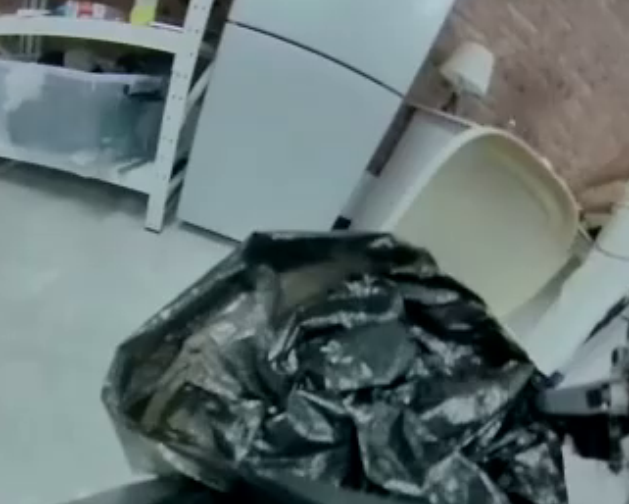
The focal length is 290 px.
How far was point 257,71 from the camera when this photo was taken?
0.800 m

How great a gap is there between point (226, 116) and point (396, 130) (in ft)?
3.109

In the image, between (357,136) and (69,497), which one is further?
(357,136)

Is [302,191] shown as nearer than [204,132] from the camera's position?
No

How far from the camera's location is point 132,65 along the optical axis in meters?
0.759

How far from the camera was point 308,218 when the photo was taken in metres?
1.061

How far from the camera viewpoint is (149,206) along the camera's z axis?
91.1 cm

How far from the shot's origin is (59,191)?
90.0 cm

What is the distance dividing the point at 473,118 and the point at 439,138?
0.592m

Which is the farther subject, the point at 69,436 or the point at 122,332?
the point at 122,332

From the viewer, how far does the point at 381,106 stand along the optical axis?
2.921ft

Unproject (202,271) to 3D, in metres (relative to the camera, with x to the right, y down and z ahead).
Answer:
(-0.355, 0.054, 0.909)

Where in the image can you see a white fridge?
[343, 30]

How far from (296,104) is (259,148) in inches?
6.58

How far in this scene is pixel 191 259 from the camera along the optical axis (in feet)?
3.051

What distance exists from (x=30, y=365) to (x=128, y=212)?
0.694 metres

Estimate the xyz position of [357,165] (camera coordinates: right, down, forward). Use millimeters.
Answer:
(139, -271, 977)

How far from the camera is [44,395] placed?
0.386 meters
